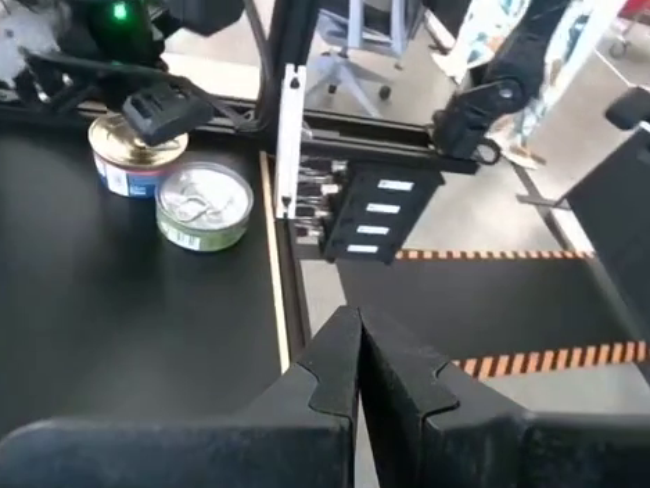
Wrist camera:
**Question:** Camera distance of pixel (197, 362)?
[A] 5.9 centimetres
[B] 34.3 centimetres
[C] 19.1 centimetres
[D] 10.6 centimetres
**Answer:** B

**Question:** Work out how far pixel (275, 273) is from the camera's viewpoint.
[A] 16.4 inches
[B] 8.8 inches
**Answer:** A

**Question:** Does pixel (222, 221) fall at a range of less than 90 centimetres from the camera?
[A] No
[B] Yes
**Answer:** B

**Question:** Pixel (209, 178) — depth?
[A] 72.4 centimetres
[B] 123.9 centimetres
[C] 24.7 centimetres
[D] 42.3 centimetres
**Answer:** D

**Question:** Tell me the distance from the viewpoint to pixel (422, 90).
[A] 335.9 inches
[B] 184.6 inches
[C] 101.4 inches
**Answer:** C

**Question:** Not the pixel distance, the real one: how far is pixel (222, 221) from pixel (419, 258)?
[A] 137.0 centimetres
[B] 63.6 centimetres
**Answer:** A

